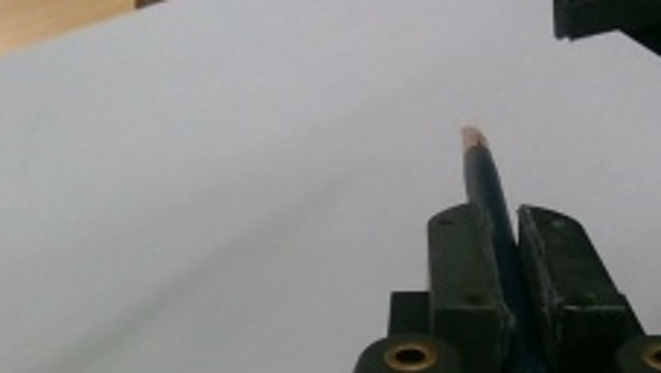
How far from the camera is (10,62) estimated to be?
0.347 metres

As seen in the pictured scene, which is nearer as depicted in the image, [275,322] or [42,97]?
[275,322]

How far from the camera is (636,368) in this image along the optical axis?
0.065 meters

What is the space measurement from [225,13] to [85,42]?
0.081 meters

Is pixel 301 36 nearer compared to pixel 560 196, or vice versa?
pixel 560 196

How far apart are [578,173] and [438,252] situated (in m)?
0.295

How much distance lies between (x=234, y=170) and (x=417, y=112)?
0.376ft

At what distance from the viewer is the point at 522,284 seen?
0.092 metres

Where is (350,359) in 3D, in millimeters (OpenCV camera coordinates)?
(9, 72, 259)

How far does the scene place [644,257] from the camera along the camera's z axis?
32.0cm

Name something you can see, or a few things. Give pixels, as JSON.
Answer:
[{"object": "dark blue pencil", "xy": [490, 214]}]

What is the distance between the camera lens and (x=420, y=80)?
39.1 centimetres

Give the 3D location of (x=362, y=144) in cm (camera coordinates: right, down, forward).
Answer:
(1.8, -2.2, 34.5)

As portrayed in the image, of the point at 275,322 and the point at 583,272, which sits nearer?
the point at 583,272

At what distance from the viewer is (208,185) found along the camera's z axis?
31.2cm

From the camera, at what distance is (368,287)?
28.4 cm

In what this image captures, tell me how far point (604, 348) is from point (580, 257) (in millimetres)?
15

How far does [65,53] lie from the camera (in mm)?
358
